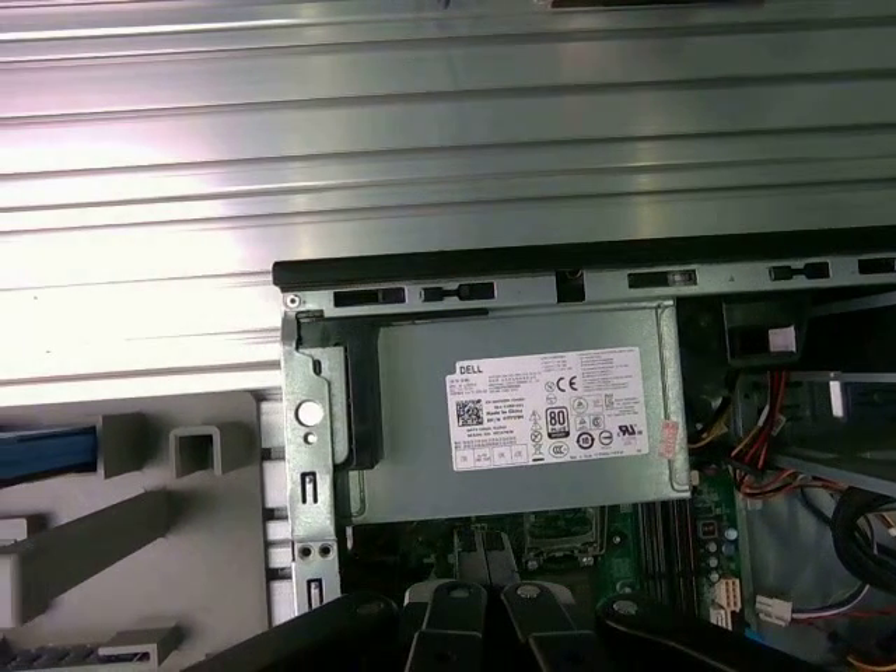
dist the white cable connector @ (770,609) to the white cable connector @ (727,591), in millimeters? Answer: 38
